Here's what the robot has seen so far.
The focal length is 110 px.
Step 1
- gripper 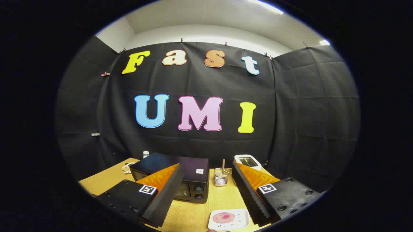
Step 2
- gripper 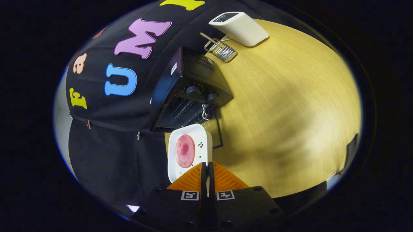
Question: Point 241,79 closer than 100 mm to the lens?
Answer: no

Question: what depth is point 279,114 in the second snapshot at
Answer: approximately 216 mm

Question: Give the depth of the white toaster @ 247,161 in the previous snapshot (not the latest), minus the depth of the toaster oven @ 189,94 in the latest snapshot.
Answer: 285 mm

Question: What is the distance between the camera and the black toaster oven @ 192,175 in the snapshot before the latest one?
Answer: approximately 336 mm

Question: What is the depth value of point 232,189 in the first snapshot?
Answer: approximately 428 mm

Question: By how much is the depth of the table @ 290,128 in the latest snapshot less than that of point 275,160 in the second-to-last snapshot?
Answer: 702 mm

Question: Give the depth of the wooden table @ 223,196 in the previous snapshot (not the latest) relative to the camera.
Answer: approximately 376 mm

